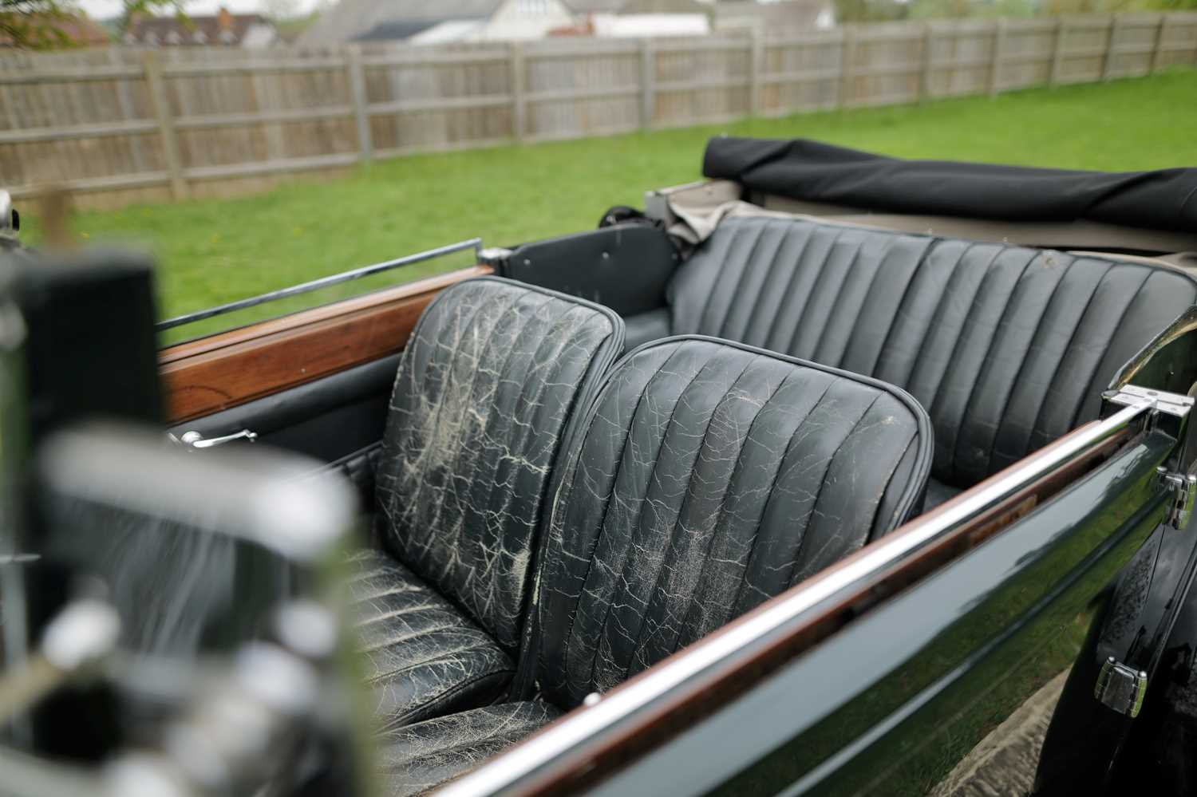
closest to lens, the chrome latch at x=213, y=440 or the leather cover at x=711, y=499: The leather cover
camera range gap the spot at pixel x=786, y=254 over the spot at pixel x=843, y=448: 93 centimetres
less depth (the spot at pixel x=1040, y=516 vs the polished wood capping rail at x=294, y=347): The spot at pixel x=1040, y=516
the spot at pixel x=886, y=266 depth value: 198 centimetres
